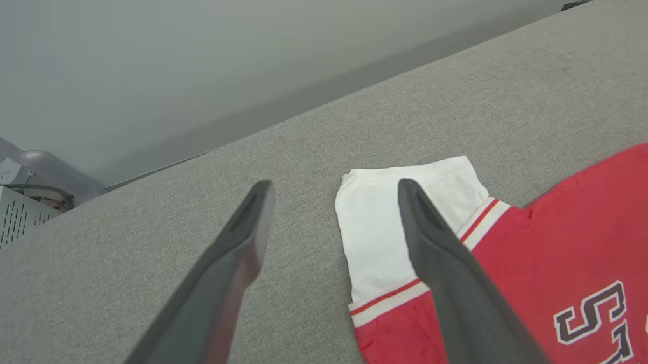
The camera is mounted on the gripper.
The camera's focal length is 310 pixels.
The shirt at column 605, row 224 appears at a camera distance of 27 centimetres.
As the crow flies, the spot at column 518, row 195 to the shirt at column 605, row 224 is 8 centimetres.
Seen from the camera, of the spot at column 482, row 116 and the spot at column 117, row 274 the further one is the spot at column 482, row 116.
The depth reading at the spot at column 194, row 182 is 32 centimetres.
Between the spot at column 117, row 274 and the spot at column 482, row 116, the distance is 39 centimetres.
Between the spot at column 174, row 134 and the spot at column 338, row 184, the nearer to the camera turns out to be the spot at column 338, row 184.
